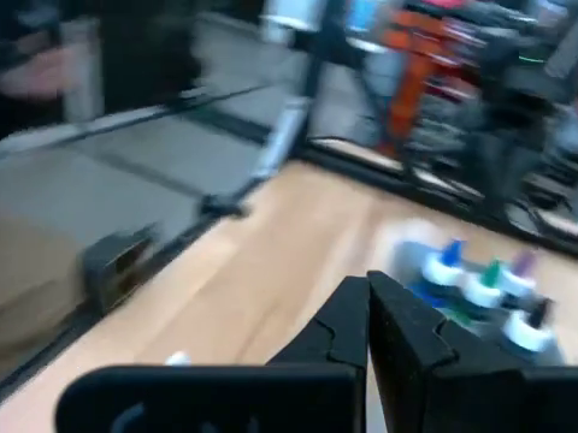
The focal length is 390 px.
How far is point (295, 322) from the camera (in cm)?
36.0
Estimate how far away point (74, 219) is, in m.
1.602
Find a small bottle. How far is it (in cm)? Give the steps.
Location: (483, 294)
Edge pixels: (461, 291), (501, 289)
Apparent size = sqrt((501 - 461)^2 + (291 - 289)^2) = 40 px
Actual size ≈ 3.1 cm
Depth = focal length * actual size / apparent size = 390 * 3.1 / 40 = 30.2 cm
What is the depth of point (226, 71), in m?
3.553
